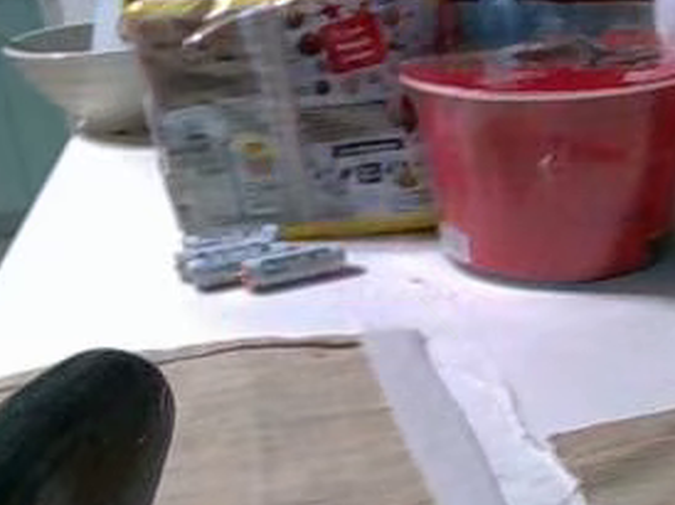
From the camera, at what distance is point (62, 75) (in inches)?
27.00

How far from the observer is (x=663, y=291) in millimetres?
399

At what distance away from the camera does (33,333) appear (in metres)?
0.420

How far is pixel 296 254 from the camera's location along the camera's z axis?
44.6 centimetres

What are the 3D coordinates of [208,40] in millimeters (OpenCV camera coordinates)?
(-58, -95, 466)

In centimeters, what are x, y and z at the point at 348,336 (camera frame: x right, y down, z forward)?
(0.5, 3.3, 38.6)

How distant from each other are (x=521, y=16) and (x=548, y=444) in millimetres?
259

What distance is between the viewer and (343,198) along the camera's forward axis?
0.484m

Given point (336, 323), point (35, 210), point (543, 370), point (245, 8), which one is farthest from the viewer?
point (35, 210)

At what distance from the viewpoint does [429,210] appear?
48.2cm

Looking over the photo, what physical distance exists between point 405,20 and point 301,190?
0.093 m

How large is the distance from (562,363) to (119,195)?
0.322 metres

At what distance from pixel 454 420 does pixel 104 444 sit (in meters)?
0.247

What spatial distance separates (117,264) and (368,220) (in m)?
0.122

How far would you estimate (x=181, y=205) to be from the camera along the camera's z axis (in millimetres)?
501

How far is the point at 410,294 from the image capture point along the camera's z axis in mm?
425

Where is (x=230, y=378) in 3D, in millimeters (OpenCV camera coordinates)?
(-38, 45, 360)

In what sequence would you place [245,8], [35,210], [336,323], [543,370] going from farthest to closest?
1. [35,210]
2. [245,8]
3. [336,323]
4. [543,370]

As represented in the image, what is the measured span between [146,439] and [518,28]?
43.2 centimetres

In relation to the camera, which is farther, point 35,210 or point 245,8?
point 35,210

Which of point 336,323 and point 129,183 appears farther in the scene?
point 129,183

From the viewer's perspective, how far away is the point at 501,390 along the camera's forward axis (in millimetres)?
339
